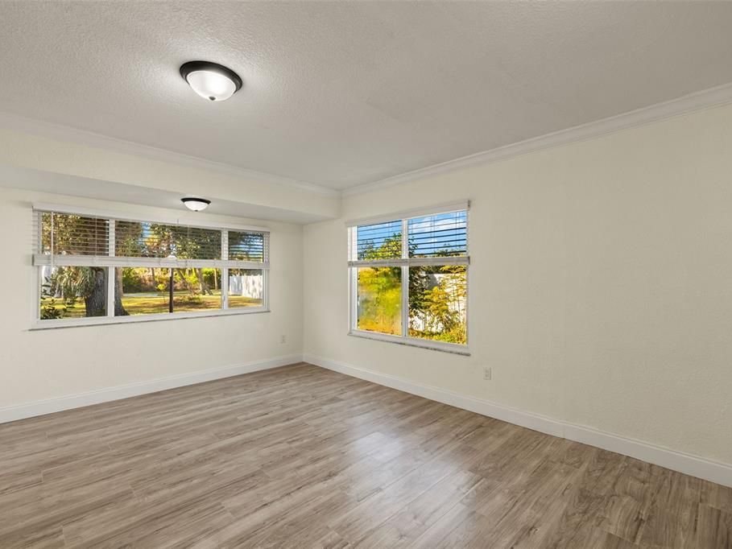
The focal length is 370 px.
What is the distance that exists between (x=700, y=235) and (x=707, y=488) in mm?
1697

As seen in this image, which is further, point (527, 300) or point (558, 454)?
point (527, 300)

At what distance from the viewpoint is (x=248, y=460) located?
2.82 m

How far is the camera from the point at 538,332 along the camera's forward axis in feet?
11.0

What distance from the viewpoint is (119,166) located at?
344cm

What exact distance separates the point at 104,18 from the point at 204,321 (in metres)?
3.76

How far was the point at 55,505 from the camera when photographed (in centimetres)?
229

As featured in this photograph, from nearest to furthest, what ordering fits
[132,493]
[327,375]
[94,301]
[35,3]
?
[35,3] < [132,493] < [94,301] < [327,375]

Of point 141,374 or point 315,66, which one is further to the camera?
point 141,374

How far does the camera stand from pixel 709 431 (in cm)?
248

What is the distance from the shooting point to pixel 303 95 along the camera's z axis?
8.39ft

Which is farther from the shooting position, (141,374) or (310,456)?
(141,374)

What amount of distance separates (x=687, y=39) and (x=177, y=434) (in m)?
4.51

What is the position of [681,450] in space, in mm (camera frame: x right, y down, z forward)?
(2260, 1259, 2585)

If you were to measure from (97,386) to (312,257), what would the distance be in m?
3.14

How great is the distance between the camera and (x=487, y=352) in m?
3.71

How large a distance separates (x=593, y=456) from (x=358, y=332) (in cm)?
305

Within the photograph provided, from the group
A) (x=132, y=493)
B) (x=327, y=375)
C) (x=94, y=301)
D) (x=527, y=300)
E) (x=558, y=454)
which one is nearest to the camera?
(x=132, y=493)

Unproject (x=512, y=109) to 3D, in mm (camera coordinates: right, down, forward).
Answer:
(1108, -1249, 2753)

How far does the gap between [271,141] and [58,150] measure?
1743 mm

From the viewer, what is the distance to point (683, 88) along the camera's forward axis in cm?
242

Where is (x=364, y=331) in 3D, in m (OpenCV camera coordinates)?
(-0.02, 0.79, 5.13)

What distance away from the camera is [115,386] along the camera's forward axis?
4.21 m
